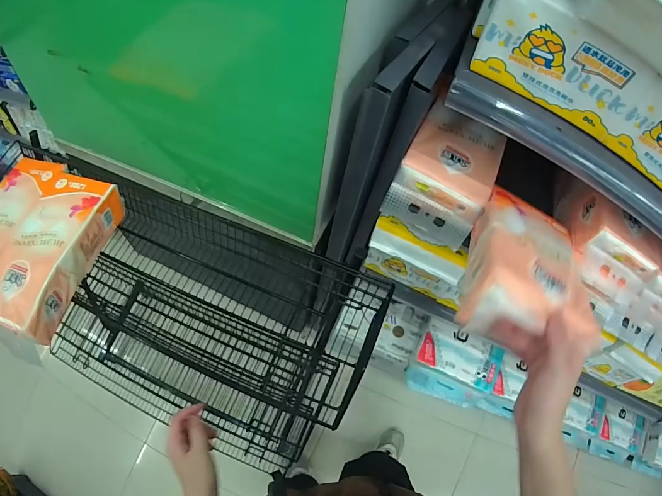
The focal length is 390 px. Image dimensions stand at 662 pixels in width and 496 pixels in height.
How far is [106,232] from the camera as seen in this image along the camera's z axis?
0.66m

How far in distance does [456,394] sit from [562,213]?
0.87 m

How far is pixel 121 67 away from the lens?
0.86 meters

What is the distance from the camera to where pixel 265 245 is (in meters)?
0.86

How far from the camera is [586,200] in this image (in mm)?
599

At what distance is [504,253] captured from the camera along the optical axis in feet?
1.35

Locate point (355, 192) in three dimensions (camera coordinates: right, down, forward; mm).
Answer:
(43, -99, 690)

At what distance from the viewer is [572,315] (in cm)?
35.7

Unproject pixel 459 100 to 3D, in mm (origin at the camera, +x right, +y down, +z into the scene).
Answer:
(163, -190, 450)

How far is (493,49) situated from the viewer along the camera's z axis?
0.41 meters

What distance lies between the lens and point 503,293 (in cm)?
35.0

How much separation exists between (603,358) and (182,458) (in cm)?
102.9

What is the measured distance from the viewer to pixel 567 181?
0.71 meters

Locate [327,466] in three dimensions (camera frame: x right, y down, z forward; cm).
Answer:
(-0.8, 84.8, 133.8)

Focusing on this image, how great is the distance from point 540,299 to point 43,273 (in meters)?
0.69

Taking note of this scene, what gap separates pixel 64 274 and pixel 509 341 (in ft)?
2.19
